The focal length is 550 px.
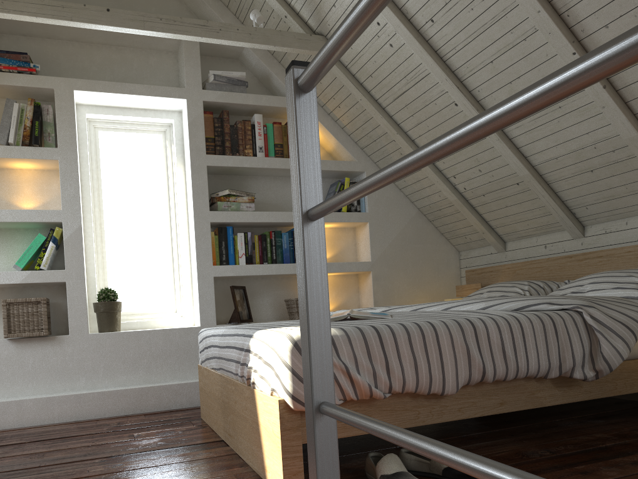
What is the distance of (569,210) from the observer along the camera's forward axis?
286 centimetres

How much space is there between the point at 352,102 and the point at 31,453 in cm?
249

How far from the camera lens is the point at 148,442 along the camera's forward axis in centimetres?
219

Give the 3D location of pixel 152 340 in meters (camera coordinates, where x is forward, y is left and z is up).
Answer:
(3.06, 0.94, -0.57)

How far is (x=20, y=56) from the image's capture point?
3047 millimetres

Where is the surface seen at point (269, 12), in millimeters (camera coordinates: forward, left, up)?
(3278, 279, 1255)

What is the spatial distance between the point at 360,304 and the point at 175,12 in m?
2.18

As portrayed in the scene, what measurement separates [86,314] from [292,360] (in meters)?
1.95

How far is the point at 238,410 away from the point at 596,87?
5.98 feet

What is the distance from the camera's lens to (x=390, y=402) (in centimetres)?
156

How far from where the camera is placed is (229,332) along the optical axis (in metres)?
2.08

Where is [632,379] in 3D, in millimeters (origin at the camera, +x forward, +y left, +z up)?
(1915, -1115, -495)

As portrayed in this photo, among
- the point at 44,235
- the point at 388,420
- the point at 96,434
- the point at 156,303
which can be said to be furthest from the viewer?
the point at 156,303

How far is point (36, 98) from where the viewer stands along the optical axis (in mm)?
3189

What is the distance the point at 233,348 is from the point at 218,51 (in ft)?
7.46

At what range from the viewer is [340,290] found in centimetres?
374

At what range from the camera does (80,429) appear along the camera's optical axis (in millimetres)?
2558

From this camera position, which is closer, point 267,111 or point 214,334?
point 214,334

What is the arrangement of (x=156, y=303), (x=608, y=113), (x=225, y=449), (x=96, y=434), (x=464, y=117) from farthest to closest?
(x=156, y=303) → (x=464, y=117) → (x=96, y=434) → (x=608, y=113) → (x=225, y=449)

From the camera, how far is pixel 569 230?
2910mm

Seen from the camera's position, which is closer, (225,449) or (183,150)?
(225,449)

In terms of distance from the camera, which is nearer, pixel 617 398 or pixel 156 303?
pixel 617 398

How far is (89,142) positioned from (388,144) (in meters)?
1.79
